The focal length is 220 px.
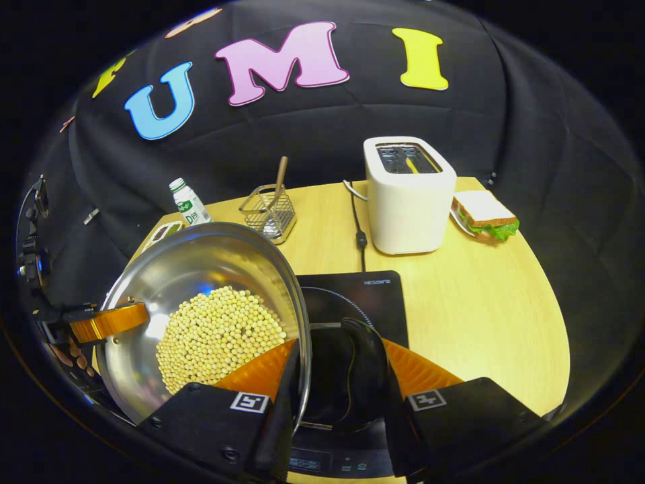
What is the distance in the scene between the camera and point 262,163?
2.231 ft

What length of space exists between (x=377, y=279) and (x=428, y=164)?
21.3 cm

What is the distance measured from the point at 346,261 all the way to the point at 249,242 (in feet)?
0.754

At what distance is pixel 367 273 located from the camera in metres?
0.289

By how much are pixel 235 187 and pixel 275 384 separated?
807 mm

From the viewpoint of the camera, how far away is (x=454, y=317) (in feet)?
0.815

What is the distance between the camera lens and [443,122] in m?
0.520

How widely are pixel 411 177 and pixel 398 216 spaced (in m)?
0.069

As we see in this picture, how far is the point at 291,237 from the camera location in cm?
46.0

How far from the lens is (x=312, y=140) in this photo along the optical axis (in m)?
0.620

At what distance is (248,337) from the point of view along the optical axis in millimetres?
170

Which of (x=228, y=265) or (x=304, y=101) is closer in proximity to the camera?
(x=228, y=265)

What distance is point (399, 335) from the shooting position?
213 mm

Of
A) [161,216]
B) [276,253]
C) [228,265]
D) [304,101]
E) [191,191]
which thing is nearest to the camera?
[276,253]

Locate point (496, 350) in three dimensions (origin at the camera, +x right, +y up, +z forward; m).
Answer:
(0.237, -0.168, 0.185)

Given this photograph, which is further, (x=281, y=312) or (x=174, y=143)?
(x=174, y=143)

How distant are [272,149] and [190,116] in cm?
34.9

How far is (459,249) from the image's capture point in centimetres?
33.4

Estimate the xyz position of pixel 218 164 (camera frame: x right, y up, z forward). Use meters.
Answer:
(-0.382, 0.320, 0.675)

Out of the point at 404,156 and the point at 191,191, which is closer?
the point at 404,156

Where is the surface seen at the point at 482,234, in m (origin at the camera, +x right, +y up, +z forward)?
(0.287, 0.018, 0.311)

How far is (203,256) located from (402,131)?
671 mm

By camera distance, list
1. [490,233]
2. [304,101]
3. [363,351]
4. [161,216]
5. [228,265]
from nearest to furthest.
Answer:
[363,351], [228,265], [490,233], [304,101], [161,216]
